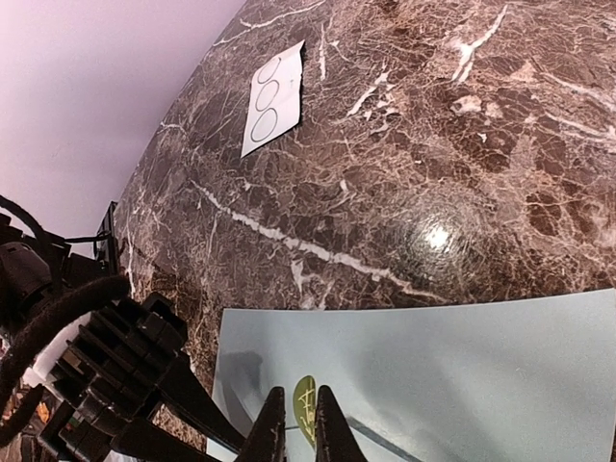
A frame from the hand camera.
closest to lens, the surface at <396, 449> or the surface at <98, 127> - The surface at <396, 449>.
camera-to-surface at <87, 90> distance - 17.7 in.
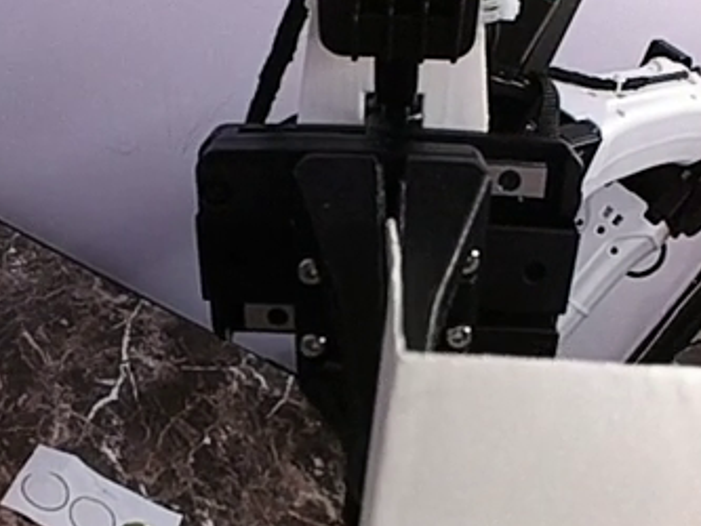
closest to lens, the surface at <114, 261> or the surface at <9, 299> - The surface at <9, 299>.
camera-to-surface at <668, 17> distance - 25.5 in.
